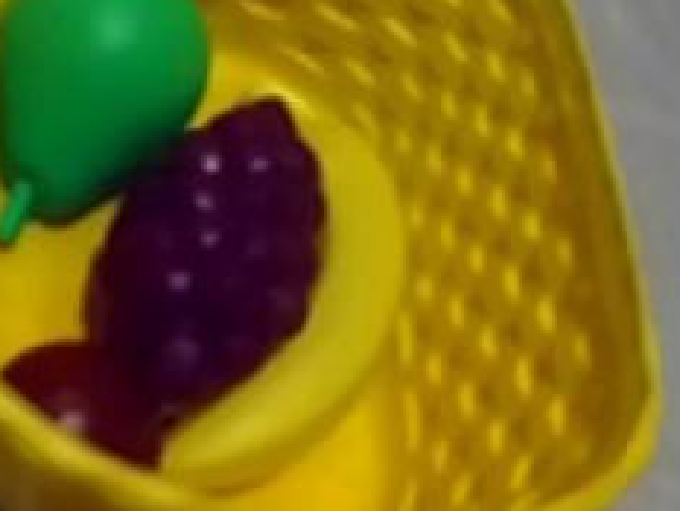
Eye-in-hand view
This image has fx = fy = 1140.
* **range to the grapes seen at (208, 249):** 11.4 in.
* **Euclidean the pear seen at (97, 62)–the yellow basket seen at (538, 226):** 5.2 in.
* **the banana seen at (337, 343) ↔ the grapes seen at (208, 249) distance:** 2.5 in.
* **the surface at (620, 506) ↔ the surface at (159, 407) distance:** 7.1 in.
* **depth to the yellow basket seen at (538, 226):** 12.8 in.
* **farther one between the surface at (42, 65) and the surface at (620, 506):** The surface at (620, 506).
